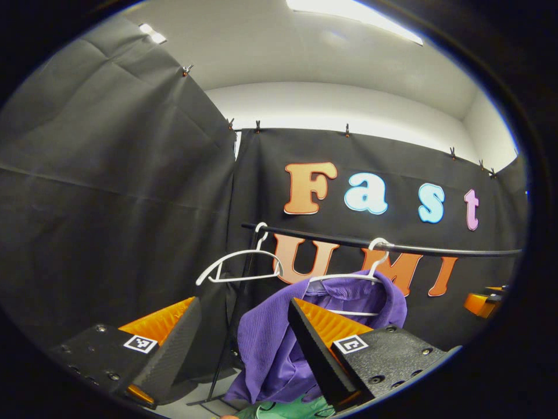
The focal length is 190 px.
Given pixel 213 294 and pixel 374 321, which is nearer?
pixel 374 321

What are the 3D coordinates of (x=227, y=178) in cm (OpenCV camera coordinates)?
(-31.4, -21.7, 110.2)

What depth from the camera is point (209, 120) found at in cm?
86.2

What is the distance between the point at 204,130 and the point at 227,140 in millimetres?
288

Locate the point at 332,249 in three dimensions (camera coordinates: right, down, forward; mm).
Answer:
(262, 217, 856)

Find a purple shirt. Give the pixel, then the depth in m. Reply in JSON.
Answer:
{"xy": [268, 344], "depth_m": 0.274}

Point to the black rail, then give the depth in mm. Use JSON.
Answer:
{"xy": [399, 247], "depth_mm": 338}

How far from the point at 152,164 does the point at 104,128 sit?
237mm

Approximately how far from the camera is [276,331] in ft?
0.925

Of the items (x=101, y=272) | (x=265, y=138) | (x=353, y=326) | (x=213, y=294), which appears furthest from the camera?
(x=265, y=138)

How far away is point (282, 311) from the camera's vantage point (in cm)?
29.2

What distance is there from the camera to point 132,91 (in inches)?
13.17

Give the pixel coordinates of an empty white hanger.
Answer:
(239, 264)

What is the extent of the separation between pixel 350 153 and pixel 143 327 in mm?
1152

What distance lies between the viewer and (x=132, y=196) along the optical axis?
0.422 m

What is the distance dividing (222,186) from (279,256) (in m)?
0.556

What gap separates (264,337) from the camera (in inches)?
10.95

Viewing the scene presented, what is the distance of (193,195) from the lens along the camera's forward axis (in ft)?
2.499

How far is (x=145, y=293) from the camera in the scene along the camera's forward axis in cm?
44.3

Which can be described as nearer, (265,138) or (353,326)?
(353,326)
